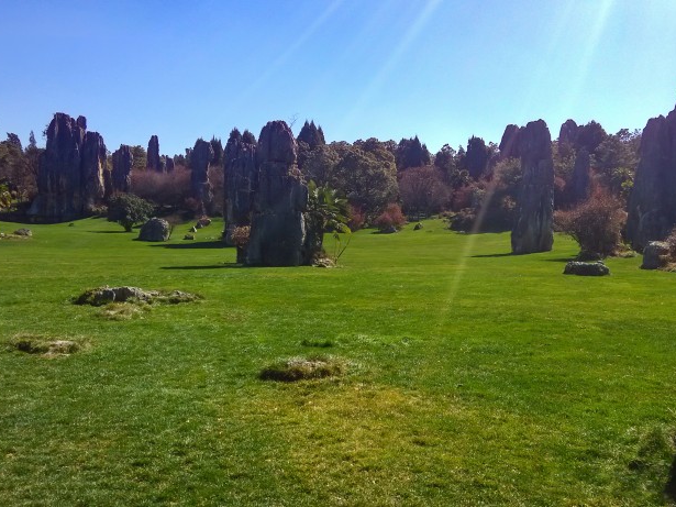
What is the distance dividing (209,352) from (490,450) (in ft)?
28.7

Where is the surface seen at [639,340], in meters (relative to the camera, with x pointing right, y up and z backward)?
(8.74, -2.52, -18.12)

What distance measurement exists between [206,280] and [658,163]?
52756 millimetres

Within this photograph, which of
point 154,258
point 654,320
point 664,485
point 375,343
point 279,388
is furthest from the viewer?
point 154,258

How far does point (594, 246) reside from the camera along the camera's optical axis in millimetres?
55132

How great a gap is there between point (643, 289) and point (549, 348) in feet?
52.1

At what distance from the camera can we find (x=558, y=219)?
6929 cm

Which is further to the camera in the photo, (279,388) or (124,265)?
(124,265)

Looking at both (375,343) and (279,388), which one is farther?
(375,343)

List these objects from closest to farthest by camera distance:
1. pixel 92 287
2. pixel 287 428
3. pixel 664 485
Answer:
pixel 664 485 → pixel 287 428 → pixel 92 287

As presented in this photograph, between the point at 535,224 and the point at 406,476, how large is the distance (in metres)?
56.0

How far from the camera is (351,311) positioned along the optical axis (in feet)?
77.2

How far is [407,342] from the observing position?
17.9m

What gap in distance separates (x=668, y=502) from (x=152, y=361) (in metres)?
11.6

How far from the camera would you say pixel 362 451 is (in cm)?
1009

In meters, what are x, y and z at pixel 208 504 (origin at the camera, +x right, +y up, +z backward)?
(-1.75, -3.37, -8.51)

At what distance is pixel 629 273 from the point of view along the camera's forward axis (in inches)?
1540

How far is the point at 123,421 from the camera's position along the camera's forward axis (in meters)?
11.4

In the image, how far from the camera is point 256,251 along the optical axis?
46356 mm

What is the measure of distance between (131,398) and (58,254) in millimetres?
44435

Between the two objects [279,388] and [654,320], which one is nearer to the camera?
[279,388]

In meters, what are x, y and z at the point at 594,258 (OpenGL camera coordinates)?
(21.61, -0.47, -52.77)

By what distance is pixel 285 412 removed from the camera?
11901 millimetres
